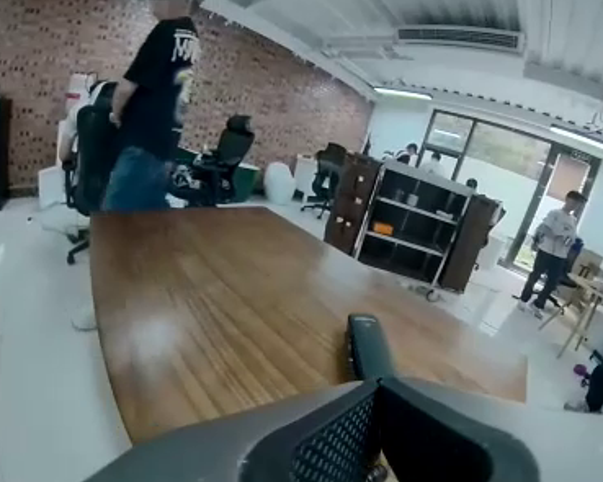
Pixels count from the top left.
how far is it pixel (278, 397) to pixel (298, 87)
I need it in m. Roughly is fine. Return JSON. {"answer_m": 4.2}
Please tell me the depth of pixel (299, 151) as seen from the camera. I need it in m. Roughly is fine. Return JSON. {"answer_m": 4.1}
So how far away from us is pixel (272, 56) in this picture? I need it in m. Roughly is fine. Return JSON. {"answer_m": 3.1}
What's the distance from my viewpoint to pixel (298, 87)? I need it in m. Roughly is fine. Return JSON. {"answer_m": 3.6}
